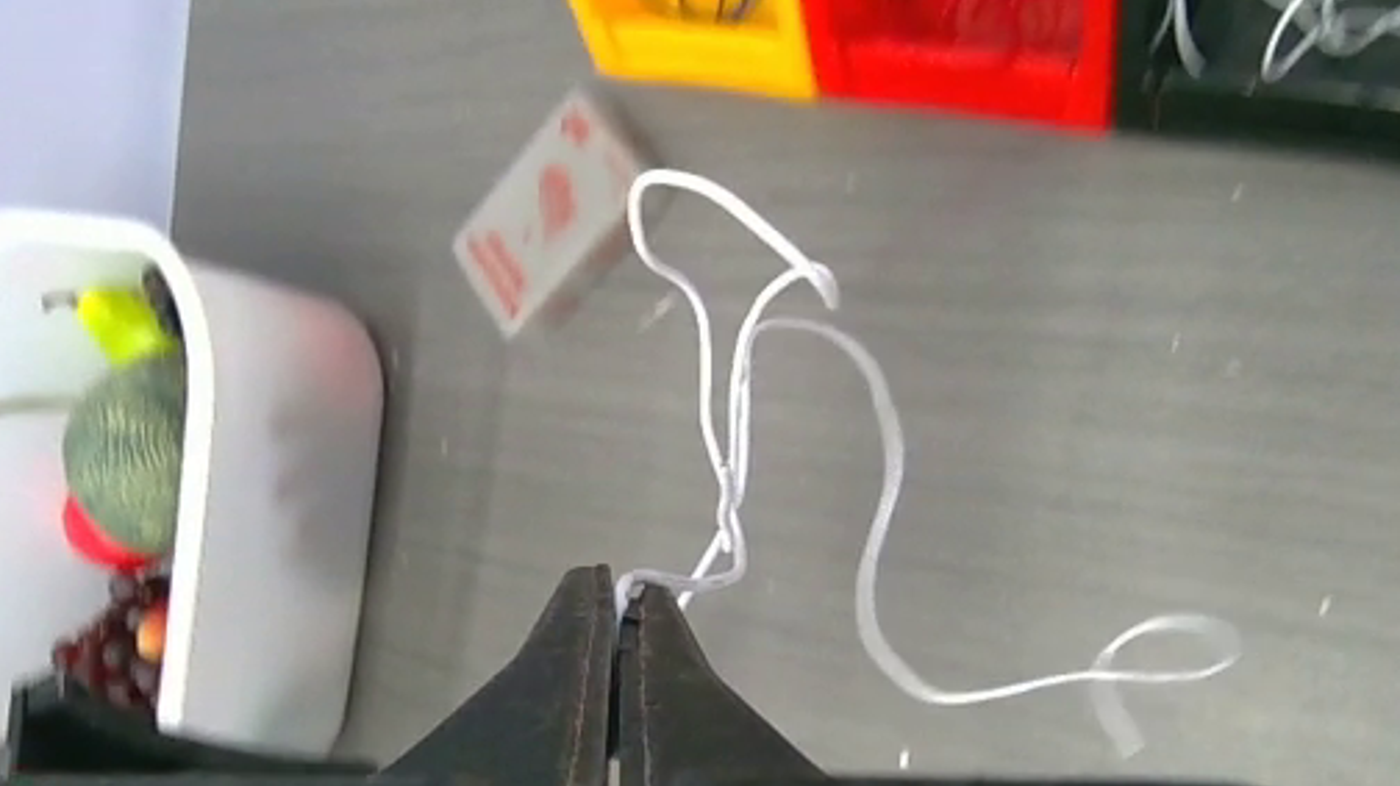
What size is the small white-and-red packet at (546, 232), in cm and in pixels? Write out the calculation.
True span: about 11.2 cm
Edge pixels: (486, 306), (623, 138)
Span in the image = sqrt((623 - 486)^2 + (306 - 138)^2) = 217 px
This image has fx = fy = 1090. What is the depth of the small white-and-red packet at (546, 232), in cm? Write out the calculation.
Distance from the camera = focal length * true span / span in the image = 1090 * 11.2 / 217 = 56.3 cm
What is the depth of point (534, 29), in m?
0.58
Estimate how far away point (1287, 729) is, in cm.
38.9
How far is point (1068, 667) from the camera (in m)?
0.43
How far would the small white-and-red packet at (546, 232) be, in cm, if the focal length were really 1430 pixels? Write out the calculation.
Distance from the camera = focal length * true span / span in the image = 1430 * 11.2 / 217 = 73.8 cm
